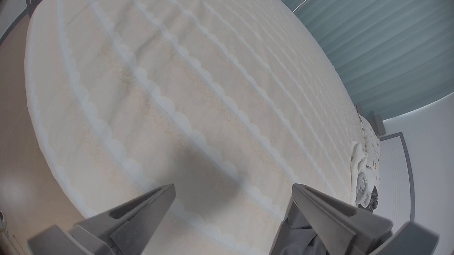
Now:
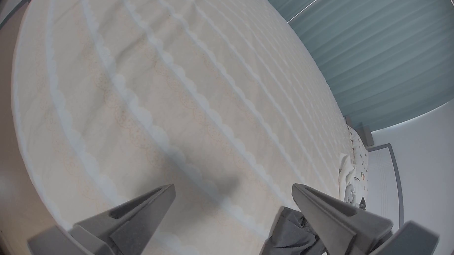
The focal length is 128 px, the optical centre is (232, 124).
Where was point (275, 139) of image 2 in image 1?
[287, 125]
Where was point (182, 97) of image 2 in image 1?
[200, 86]
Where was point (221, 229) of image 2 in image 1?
[241, 209]
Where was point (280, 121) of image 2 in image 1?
[291, 107]
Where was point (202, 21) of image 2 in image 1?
[211, 16]
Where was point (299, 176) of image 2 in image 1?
[312, 161]
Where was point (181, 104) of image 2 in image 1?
[199, 92]
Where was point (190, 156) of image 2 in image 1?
[211, 139]
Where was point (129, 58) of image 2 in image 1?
[147, 52]
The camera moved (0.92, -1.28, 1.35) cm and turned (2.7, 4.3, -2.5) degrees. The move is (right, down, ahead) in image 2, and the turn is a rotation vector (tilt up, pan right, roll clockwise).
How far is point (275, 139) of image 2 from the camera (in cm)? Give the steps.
Match in image 1: (287, 125)
Lens distortion: small
Corrected for the turn = (287, 125) rotated by (-2.7, -4.3, 2.5) degrees = (276, 133)
Shift in y = 133 - 139 = -6 px, too small to triangulate
Estimated depth ~ 25.1 cm
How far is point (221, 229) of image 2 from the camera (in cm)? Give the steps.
Match in image 1: (241, 209)
Lens distortion: too large to triangulate
Estimated depth ~ 13.6 cm
